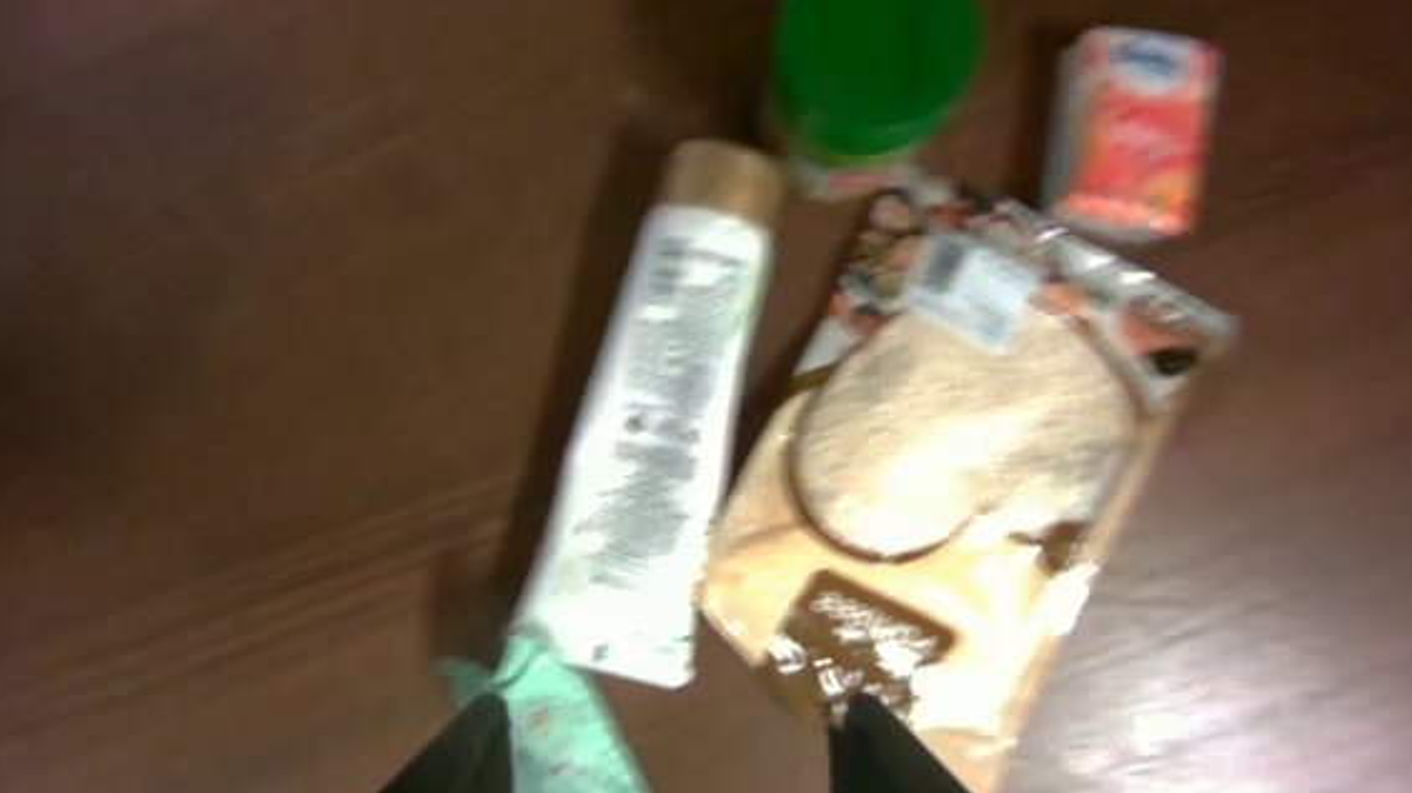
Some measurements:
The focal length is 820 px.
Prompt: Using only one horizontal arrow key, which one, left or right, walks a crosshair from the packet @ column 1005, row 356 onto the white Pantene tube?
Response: left

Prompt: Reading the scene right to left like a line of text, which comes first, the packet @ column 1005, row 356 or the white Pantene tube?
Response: the packet

